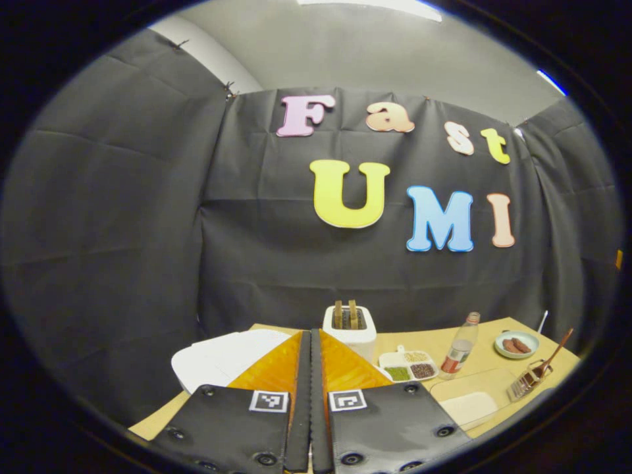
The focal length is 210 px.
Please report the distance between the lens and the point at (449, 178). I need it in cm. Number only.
84.0
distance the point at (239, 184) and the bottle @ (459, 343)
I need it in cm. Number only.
107.8
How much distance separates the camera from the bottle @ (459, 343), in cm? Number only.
33.7
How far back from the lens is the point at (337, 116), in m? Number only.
0.945
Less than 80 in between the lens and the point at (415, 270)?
Yes.
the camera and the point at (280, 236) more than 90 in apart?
No.
